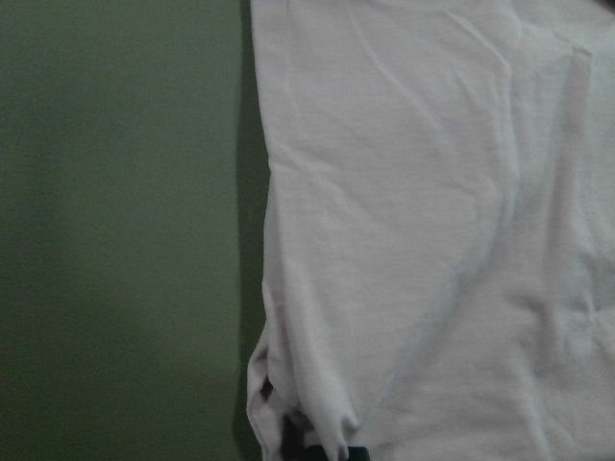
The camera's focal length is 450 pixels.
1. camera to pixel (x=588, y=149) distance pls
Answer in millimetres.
193 mm
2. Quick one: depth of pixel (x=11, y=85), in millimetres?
174 mm
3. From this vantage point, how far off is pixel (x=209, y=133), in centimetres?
17.9 cm
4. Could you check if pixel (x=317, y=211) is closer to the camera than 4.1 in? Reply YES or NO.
NO
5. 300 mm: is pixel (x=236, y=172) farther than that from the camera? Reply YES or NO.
NO
